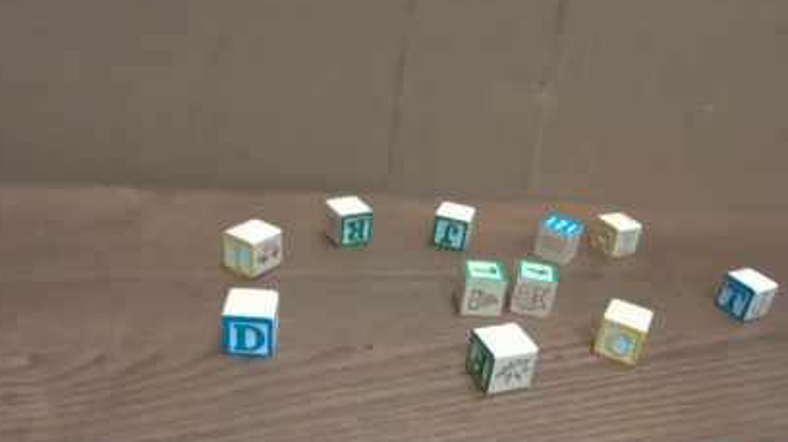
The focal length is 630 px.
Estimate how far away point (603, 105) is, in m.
0.646
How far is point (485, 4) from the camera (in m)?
0.569
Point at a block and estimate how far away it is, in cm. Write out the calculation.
Position in the image: (501, 365)
Edges: (468, 363), (536, 353)
Apparent size = sqrt((536 - 468)**2 + (363 - 353)**2) = 69 px
Physical size ~ 4.4 cm
Distance = focal length * physical size / apparent size = 630 * 4.4 / 69 = 40.2 cm
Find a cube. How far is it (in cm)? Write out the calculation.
Position in the image: (252, 305)
Edges: (250, 290), (250, 356)
Apparent size = 356 - 290 = 66 px
Physical size ~ 4.0 cm
Distance = focal length * physical size / apparent size = 630 * 4.0 / 66 = 38.2 cm
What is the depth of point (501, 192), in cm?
66.9
